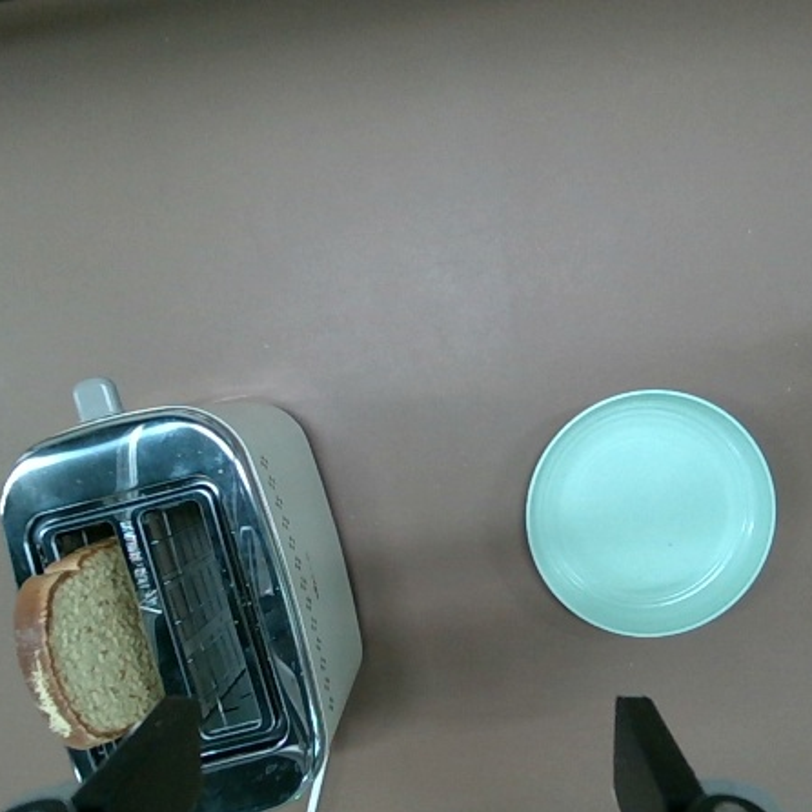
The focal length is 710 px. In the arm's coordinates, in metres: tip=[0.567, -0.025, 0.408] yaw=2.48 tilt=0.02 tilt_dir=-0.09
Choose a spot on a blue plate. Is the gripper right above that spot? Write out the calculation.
Blue plate: pixel (652, 492)
Where the gripper would land: (452, 469)
Error right in the picture: about 0.163 m
Error up in the picture: about -0.020 m
Picture right, in the arm's axes = (cos(yaw), sin(yaw)) = (cos(2.48), sin(2.48)) = (-0.789, 0.614)
Picture up, in the arm's axes = (-sin(yaw), cos(yaw)) = (-0.614, -0.789)
Move = error right * picture right + error up * picture up = 0.163 * (-0.789, 0.614) + (-0.020) * (-0.614, -0.789) = (-0.116, 0.116) m
Target = tip + move = (0.567, -0.025) + (-0.116, 0.116) = (0.451, 0.091) m
Length of the move = sqrt((-0.116)^2 + 0.116^2) = 0.164 m
Lined up (within 0.02 m)? 0.164 >= 0.02, so no
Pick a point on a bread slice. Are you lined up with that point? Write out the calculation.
Bread slice: pixel (81, 645)
Where the gripper would land: (452, 469)
Error right in the picture: about -0.196 m
Error up in the picture: about -0.064 m
Picture right, in the arm's axes = (cos(yaw), sin(yaw)) = (cos(2.48), sin(2.48)) = (-0.789, 0.614)
Picture up, in the arm's axes = (-sin(yaw), cos(yaw)) = (-0.614, -0.789)
Move = error right * picture right + error up * picture up = -0.196 * (-0.789, 0.614) + (-0.064) * (-0.614, -0.789) = (0.194, -0.070) m
Target = tip + move = (0.567, -0.025) + (0.194, -0.070) = (0.761, -0.095) m
Length of the move = sqrt(0.194^2 + (-0.070)^2) = 0.206 m
Lined up (within 0.02 m)? 0.206 >= 0.02, so no
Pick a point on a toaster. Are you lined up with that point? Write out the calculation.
Toaster: pixel (212, 499)
Where the gripper would land: (452, 469)
Error right in the picture: about -0.132 m
Error up in the picture: about 0.010 m (as if seen from straight overhead; perspective puts the point's pixel below the landing spot)
Picture right, in the arm's axes = (cos(yaw), sin(yaw)) = (cos(2.48), sin(2.48)) = (-0.789, 0.614)
Picture up, in the arm's axes = (-sin(yaw), cos(yaw)) = (-0.614, -0.789)
Move = error right * picture right + error up * picture up = -0.132 * (-0.789, 0.614) + 0.010 * (-0.614, -0.789) = (0.098, -0.089) m
Target = tip + move = (0.567, -0.025) + (0.098, -0.089) = (0.665, -0.114) m
Length of the move = sqrt(0.098^2 + (-0.089)^2) = 0.132 m
Lined up (within 0.02 m)? 0.132 >= 0.02, so no
